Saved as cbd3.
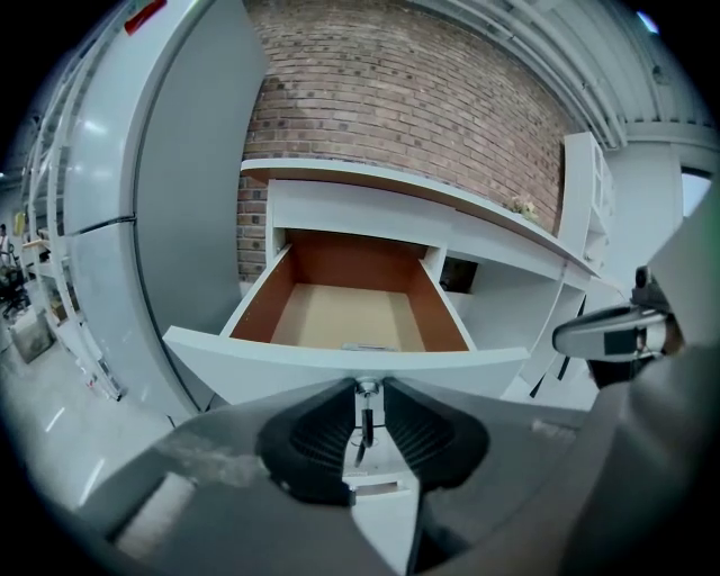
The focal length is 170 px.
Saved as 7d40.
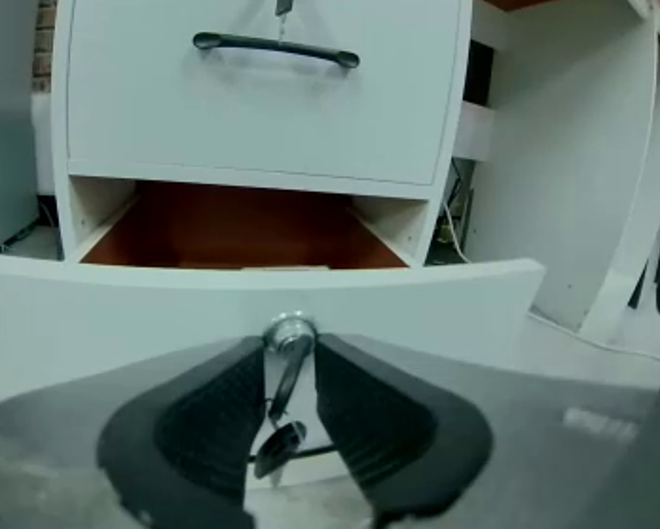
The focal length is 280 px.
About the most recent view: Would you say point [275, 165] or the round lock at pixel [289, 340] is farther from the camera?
point [275, 165]
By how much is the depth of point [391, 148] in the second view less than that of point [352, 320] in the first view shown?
11.2 cm
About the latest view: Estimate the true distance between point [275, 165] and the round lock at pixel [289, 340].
13.0 cm
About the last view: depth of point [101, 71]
12.2 cm
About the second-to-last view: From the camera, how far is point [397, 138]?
63.3 cm
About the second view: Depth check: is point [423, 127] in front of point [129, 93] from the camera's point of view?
no
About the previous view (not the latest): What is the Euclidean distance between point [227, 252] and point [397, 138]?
92.9 cm
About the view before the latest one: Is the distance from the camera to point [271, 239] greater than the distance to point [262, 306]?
yes
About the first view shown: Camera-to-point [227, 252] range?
60.2 cm
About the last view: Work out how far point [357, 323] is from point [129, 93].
19.7 cm
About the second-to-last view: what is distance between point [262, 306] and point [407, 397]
22.5 cm
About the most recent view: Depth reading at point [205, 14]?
12.6 cm
